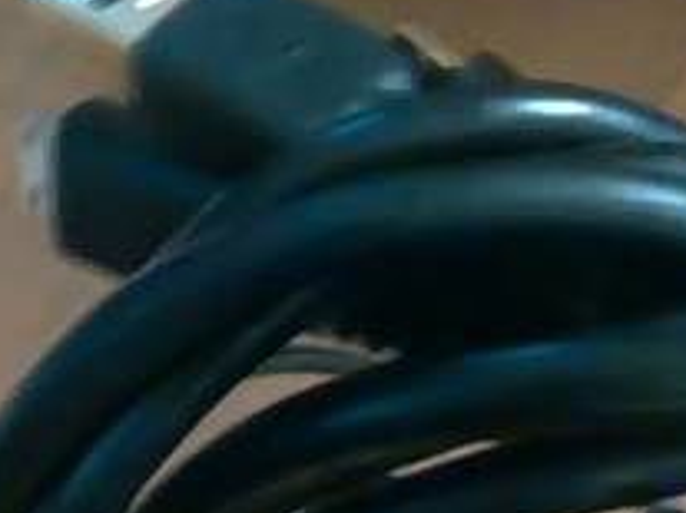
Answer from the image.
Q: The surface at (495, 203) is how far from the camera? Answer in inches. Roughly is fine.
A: That's 4 in.
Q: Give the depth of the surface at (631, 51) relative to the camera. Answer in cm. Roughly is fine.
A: It's 64 cm away.
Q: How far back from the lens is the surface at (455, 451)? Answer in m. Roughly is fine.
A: It's 0.10 m away.
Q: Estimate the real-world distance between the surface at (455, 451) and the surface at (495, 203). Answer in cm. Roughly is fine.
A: 2 cm
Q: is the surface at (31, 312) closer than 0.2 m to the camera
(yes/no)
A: No.
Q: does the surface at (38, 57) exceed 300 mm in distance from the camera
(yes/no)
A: Yes.
